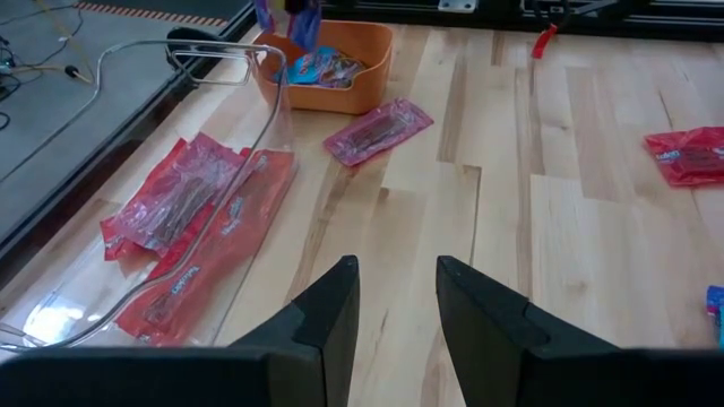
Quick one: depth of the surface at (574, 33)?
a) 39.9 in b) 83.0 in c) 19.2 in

c

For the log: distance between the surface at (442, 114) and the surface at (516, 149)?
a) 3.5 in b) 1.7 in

a

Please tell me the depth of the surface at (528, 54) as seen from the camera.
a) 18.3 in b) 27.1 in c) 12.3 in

a

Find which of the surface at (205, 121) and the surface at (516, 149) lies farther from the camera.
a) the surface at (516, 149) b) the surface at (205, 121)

b

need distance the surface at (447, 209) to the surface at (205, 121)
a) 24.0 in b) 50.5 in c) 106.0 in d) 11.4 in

d

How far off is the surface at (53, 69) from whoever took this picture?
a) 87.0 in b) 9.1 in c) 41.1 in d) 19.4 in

a

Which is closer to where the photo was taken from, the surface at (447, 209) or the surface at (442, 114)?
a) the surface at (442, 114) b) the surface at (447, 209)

b

